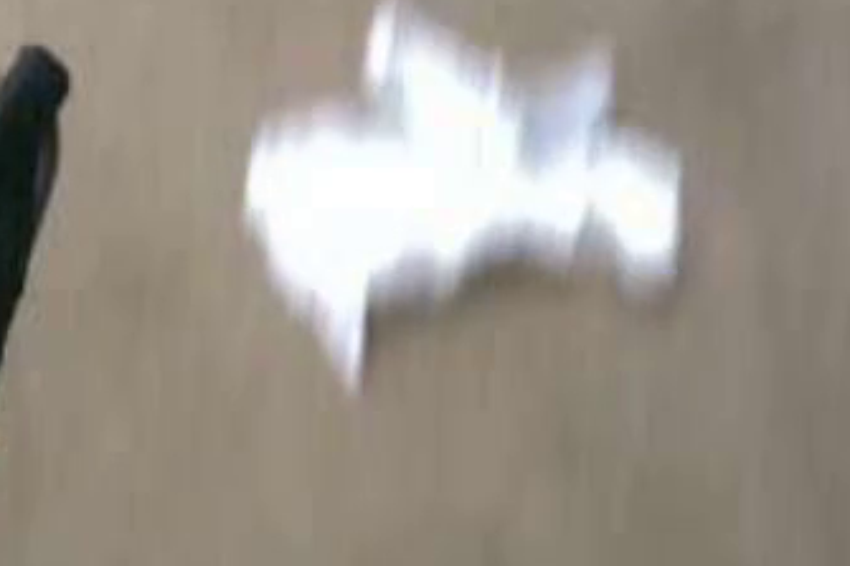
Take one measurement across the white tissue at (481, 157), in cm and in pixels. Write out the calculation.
Actual size ≈ 17.9 cm
Edges: (252, 230), (606, 119)
Size in pixels = √((606 − 252)² + (230 − 119)²) = 371 px
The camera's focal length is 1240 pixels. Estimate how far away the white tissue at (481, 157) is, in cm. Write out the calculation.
Depth = focal length × actual size ÷ size in pixels = 1240 × 17.9 ÷ 371 = 59.8 cm
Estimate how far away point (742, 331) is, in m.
0.56
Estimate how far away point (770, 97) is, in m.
0.65
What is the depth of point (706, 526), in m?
0.49
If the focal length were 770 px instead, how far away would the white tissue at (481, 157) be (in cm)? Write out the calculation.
Depth = focal length × actual size ÷ size in pixels = 770 × 17.9 ÷ 371 = 37.2 cm
